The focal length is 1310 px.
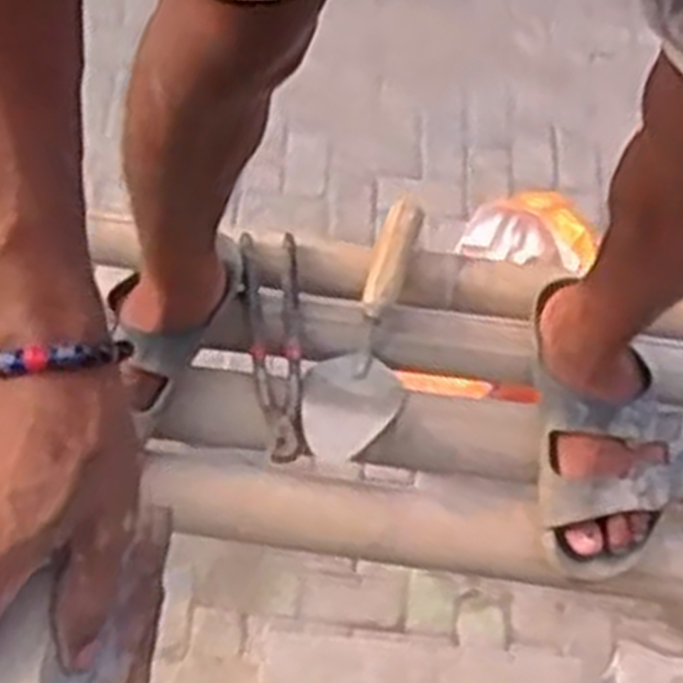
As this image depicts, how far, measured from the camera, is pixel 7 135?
1.426 feet

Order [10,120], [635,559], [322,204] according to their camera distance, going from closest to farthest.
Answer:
[10,120]
[635,559]
[322,204]

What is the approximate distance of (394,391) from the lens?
1146 mm

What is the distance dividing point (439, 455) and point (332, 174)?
1779mm

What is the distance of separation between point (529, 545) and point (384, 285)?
25.2 centimetres

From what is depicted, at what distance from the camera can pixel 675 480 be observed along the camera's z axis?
111.5cm

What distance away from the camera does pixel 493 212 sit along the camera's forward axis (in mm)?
2517

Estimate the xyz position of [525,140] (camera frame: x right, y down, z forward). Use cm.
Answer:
(40.3, -44.3, 293.6)

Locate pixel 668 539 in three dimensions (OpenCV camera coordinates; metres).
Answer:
(0.267, 0.162, 1.102)

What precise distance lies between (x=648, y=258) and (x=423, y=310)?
27.7cm

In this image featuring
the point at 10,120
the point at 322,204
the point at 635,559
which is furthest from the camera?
the point at 322,204

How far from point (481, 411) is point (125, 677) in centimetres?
68.5

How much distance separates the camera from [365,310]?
1.143 m

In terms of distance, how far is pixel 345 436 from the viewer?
1.092m

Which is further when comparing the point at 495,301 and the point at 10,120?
the point at 495,301

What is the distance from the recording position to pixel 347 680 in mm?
2291

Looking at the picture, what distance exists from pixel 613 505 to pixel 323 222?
1.809m

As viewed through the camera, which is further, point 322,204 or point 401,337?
point 322,204

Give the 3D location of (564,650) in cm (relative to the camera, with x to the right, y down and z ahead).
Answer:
(40.4, 56.3, 243.3)

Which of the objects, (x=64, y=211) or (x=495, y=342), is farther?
(x=495, y=342)

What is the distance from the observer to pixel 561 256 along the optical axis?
2313 mm

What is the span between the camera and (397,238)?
116.5 cm

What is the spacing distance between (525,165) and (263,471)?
6.421 feet
